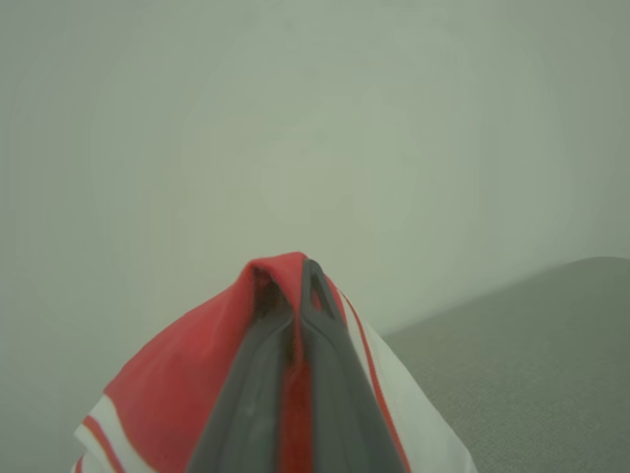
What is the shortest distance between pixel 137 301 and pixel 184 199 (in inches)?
5.60

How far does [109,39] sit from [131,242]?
0.21 m

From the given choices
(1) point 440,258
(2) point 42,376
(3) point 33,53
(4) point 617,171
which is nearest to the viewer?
(3) point 33,53

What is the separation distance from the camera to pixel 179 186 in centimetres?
37.7

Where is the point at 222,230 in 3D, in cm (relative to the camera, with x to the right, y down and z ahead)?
(-11.9, -0.8, 40.9)

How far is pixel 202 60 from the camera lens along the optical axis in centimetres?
35.5

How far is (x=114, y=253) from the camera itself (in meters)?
0.37

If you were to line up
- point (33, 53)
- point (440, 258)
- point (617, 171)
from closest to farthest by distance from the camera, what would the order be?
1. point (33, 53)
2. point (440, 258)
3. point (617, 171)

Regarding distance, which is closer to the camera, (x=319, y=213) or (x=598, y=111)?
(x=319, y=213)

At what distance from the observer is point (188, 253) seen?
15.74 inches

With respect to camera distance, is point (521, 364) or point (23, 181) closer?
point (23, 181)

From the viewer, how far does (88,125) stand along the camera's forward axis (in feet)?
1.08

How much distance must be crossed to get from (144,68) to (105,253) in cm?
20.6

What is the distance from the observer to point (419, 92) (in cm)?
46.1

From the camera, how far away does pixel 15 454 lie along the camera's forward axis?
0.37 metres

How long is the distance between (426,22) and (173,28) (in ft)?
1.04

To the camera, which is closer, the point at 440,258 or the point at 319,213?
the point at 319,213

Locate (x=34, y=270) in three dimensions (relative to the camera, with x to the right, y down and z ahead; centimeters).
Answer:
(-31.1, 3.7, 33.9)

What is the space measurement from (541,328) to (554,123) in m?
0.38

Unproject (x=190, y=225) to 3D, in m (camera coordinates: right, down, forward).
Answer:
(-0.153, -0.014, 0.393)

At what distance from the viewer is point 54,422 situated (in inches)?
15.07

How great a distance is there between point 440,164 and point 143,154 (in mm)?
413

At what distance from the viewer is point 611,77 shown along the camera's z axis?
61.3cm
